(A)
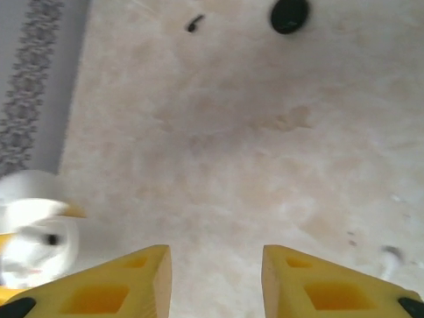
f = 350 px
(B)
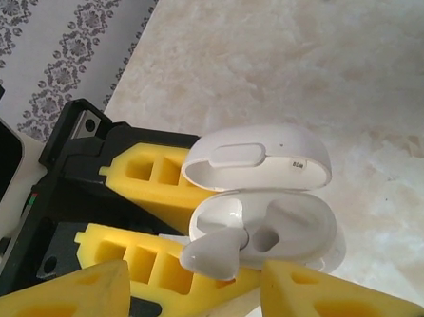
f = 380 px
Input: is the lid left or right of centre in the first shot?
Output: left
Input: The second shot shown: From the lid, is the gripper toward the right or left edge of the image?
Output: left
